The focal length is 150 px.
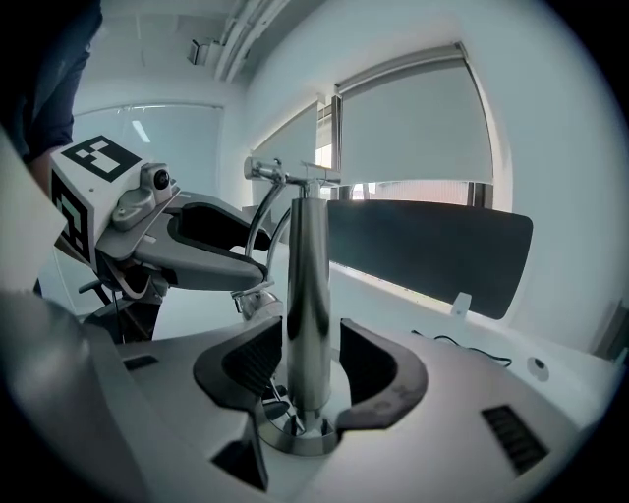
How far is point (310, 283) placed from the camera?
0.300 ft

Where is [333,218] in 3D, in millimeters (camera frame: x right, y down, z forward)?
(72, -115, 538)

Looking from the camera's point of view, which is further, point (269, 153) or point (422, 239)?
point (269, 153)

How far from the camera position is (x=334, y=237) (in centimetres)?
55.2

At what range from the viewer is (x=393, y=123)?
49.8 cm

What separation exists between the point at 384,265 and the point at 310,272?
386 mm

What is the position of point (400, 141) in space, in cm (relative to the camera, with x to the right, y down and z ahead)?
(37.3, -46.7, 50.5)

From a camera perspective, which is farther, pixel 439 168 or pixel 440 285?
pixel 439 168

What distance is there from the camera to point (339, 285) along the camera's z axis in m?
0.450

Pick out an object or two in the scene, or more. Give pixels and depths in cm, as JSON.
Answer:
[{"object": "upright chrome post", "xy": [308, 295], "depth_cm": 9.1}]

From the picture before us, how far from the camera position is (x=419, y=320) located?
0.893 ft

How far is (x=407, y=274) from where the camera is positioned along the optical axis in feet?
1.188

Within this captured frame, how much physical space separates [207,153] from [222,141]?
8.96 inches

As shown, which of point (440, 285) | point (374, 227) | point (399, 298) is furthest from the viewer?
point (374, 227)

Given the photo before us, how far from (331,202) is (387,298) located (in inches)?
14.61

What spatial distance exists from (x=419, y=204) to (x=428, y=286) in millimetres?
208

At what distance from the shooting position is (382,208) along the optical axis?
38.8 cm

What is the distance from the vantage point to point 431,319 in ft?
0.871
